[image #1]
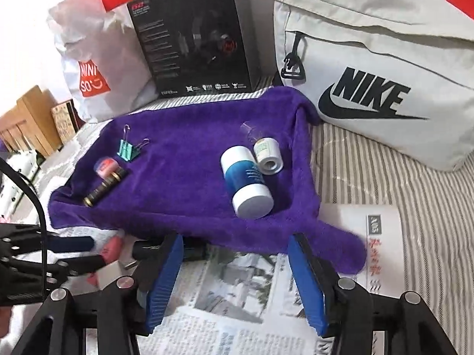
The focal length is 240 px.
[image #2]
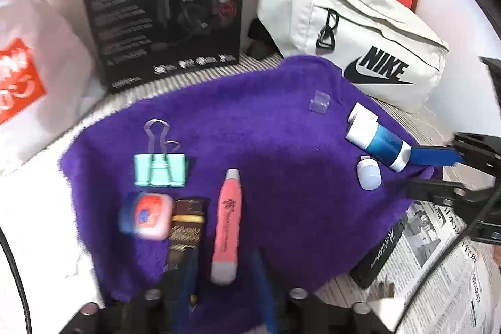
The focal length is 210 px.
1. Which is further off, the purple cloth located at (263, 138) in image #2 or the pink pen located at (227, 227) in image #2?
The purple cloth is farther.
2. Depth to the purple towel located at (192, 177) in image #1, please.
28.4 centimetres.
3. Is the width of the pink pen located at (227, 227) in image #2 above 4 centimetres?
no
